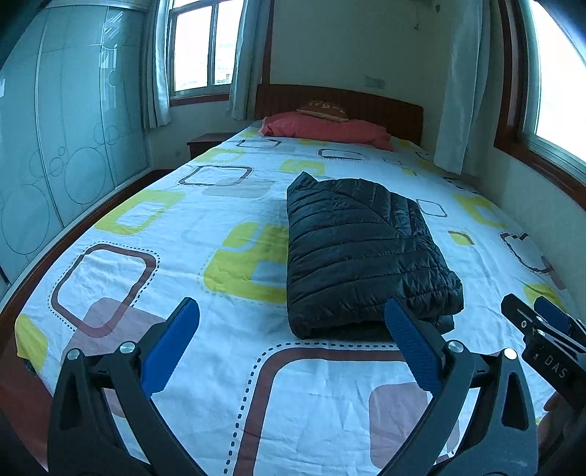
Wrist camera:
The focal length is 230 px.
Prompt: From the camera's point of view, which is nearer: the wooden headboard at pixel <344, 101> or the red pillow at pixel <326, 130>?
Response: the red pillow

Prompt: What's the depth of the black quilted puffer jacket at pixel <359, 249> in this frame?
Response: 28.5 centimeters

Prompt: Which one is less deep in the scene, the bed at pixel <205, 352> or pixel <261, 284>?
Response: the bed at pixel <205, 352>

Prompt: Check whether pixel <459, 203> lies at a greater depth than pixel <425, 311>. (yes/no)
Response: yes

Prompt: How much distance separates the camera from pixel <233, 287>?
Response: 32.8 centimeters

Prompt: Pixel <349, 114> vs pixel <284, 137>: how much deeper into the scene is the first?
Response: 32.9 centimeters

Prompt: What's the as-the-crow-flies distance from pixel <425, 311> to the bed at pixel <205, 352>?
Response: 26.9 centimeters

